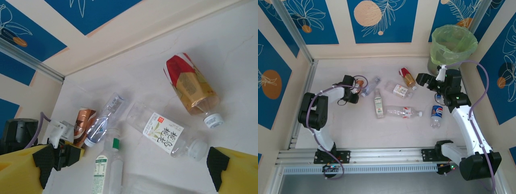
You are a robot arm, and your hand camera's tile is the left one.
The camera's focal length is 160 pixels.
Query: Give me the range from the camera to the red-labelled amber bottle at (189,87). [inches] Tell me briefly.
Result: Along the camera's viewing axis, the red-labelled amber bottle at (189,87) is 13 inches out.
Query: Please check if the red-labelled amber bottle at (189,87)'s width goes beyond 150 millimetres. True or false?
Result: False
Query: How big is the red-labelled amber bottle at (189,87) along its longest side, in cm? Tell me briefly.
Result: Taking its longest dimension, the red-labelled amber bottle at (189,87) measures about 18 centimetres.
